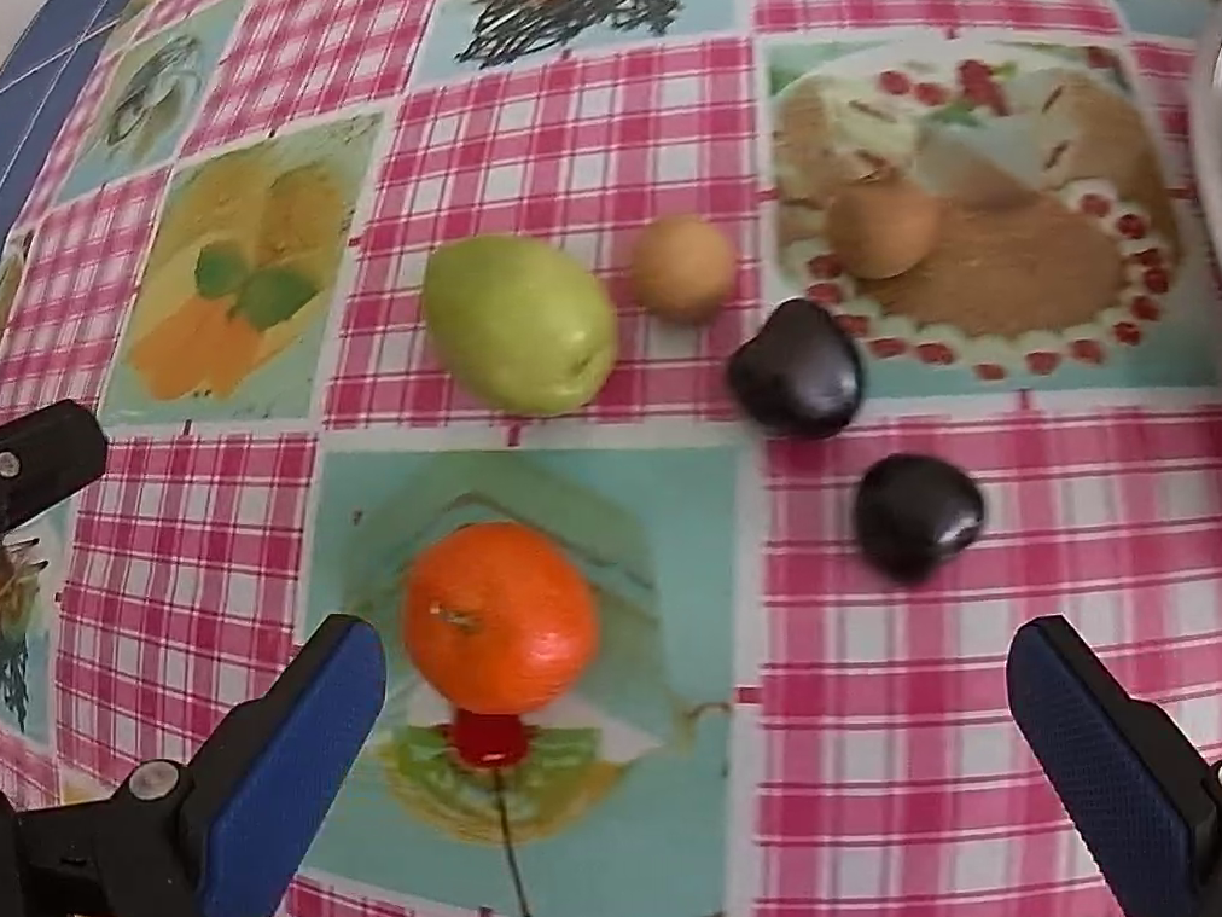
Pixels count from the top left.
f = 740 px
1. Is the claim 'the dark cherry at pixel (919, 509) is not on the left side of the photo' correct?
Yes.
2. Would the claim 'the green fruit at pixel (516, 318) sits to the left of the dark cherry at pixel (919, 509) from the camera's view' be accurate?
Yes.
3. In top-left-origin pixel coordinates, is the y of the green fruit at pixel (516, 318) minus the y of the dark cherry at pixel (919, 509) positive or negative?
Negative.
